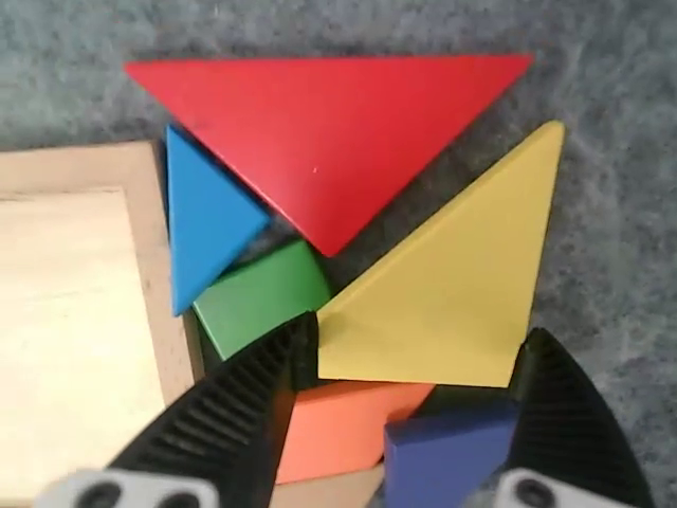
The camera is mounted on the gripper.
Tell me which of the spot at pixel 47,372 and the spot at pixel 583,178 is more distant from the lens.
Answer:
The spot at pixel 47,372.
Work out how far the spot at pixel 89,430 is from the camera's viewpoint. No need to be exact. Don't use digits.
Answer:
Fifteen centimetres.
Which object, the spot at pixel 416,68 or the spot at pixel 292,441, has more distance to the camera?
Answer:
The spot at pixel 292,441.
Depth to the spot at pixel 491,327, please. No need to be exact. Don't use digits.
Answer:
Twelve centimetres.
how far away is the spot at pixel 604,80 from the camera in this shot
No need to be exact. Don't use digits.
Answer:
Eleven centimetres.
